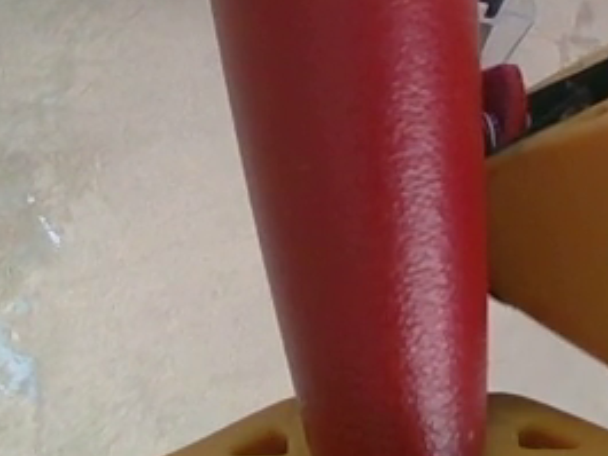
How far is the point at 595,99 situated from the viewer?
0.111 m

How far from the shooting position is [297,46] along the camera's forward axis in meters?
0.059

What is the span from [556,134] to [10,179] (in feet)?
0.778

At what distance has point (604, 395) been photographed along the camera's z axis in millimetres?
414

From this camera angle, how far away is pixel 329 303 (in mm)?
63

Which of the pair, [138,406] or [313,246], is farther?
[138,406]

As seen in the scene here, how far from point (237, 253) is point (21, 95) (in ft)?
0.299

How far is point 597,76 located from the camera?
0.374ft

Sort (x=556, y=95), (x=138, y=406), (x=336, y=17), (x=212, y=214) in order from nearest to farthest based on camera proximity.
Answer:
1. (x=336, y=17)
2. (x=556, y=95)
3. (x=138, y=406)
4. (x=212, y=214)

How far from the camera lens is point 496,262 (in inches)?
3.68

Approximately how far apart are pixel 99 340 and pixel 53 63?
97mm

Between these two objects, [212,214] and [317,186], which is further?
[212,214]

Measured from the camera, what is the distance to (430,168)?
61mm

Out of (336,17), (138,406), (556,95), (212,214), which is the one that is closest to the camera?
(336,17)

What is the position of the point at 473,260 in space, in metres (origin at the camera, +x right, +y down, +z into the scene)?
(0.012, 0.002, 0.064)

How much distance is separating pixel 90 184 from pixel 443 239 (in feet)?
0.841

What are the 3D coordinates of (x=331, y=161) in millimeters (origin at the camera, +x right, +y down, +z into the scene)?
(2, -5, 60)

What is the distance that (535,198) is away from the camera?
0.085 m

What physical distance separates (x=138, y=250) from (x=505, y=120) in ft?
0.735

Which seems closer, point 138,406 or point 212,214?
point 138,406

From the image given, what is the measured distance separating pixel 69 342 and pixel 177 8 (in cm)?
14.2

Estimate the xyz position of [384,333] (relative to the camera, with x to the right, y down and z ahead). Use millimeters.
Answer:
(6, 7, 62)

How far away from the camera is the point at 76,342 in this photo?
284 mm
